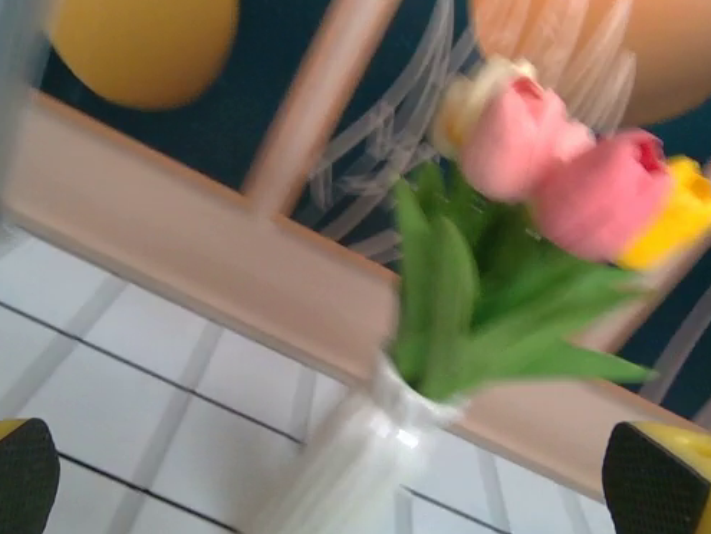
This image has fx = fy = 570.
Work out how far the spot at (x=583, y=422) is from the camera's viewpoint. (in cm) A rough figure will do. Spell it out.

sixty-one centimetres

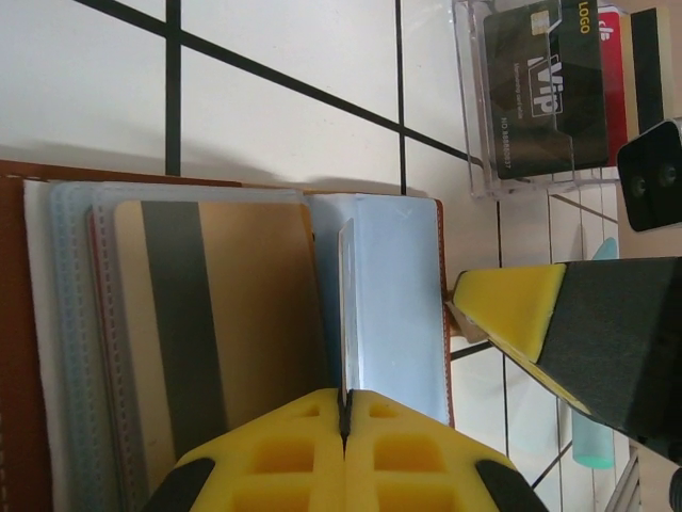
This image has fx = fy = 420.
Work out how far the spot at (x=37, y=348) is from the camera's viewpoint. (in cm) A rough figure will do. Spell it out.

eight centimetres

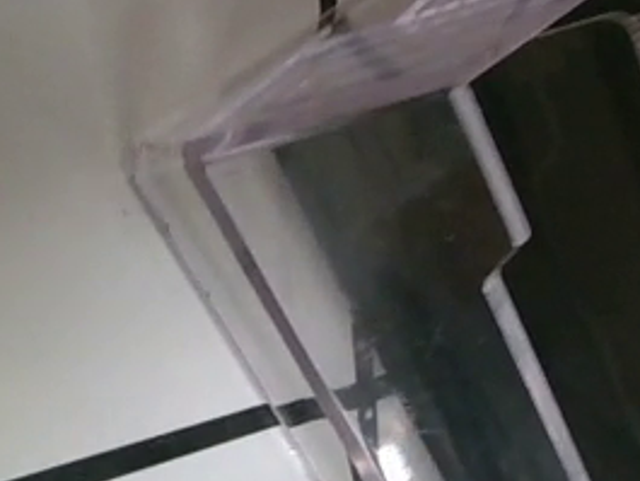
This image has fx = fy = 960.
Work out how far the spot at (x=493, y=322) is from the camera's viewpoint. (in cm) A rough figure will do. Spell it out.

thirteen centimetres

